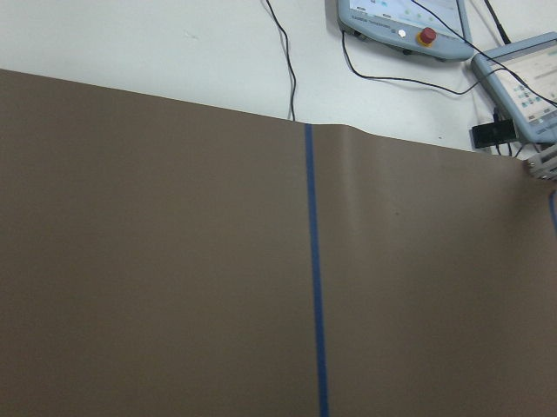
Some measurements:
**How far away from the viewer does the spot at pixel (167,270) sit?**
417 mm, roughly.

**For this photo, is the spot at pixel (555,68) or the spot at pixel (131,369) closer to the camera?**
It looks like the spot at pixel (131,369) is nearer.

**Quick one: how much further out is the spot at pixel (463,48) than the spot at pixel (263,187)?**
Just about 325 mm.

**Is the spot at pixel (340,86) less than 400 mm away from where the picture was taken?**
no

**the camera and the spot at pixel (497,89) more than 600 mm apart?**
yes

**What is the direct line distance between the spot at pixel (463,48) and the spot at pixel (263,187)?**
It comes to 588 mm.

